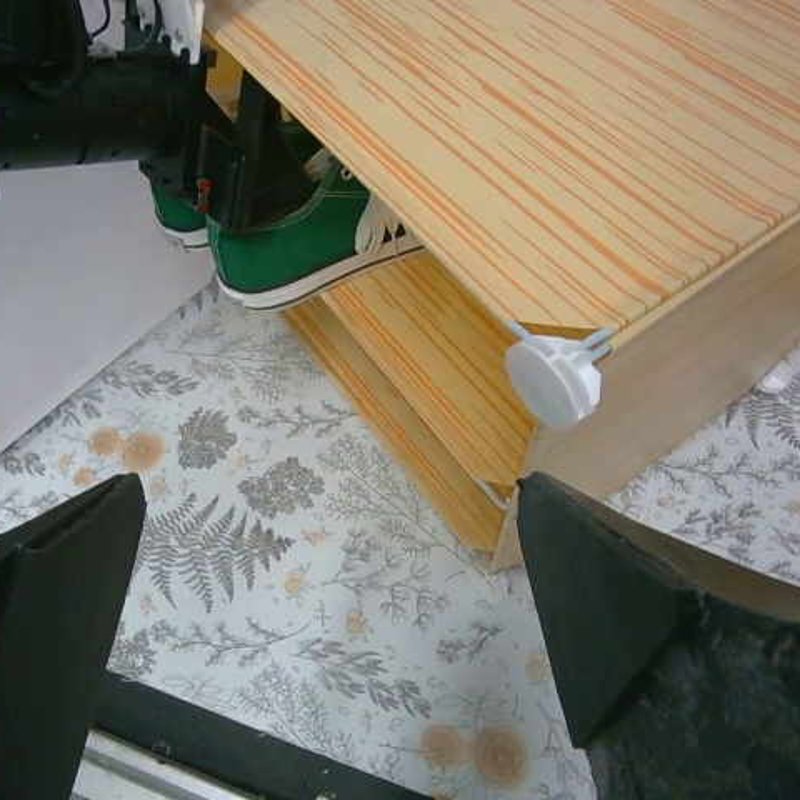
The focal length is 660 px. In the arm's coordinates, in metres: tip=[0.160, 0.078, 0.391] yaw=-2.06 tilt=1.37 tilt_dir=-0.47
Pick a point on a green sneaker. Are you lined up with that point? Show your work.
Green sneaker: at (345, 234)
Spot straight below the gripper: (396, 678)
Gap right in the picture ≈ -0.014 m
Gap up in the picture ≈ 0.265 m
Picture right, in the arm's axes = (cos(yaw), sin(yaw)) = (cos(-2.06), sin(-2.06)) = (-0.470, -0.883)
Picture up, in the arm's axes = (-sin(yaw), cos(yaw)) = (0.883, -0.470)
Move = gap right × picture right + gap up × picture up = -0.014 × (-0.470, -0.883) + 0.265 × (0.883, -0.470) = (0.241, -0.112) m
Goal = tip + move = (0.160, 0.078) + (0.241, -0.112) = (0.401, -0.034) m
Length of the move = √(0.241² + (-0.112)²) = 0.266 m
Lined up (within 0.02 m)? 0.266 ≥ 0.02, so no
